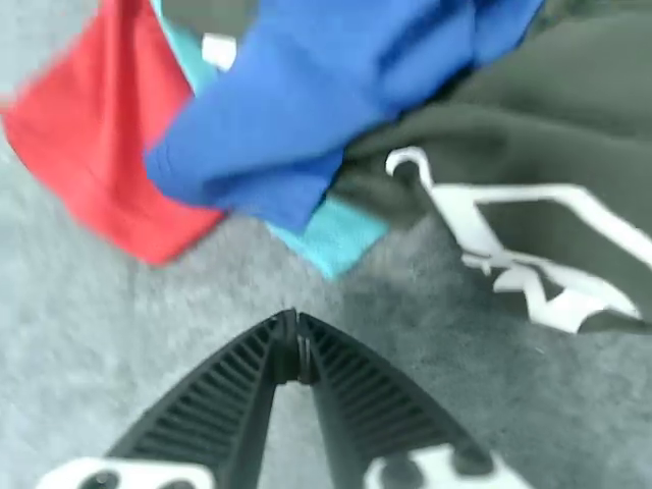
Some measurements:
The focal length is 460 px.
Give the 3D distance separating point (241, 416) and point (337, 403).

Estimated: 1.9 centimetres.

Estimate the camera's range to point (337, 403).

Its depth is about 9.4 centimetres.

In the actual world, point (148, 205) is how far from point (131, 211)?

Roughly 0.7 centimetres in a straight line.

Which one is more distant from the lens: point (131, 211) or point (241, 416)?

Point (131, 211) lies farther out.

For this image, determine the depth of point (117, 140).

Its depth is about 18.4 centimetres.

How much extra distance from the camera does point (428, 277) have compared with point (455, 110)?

My estimate is 4.5 centimetres.

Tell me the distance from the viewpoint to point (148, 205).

Approximately 18.2 centimetres.

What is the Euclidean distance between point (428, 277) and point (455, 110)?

Best guess: 6.7 centimetres.

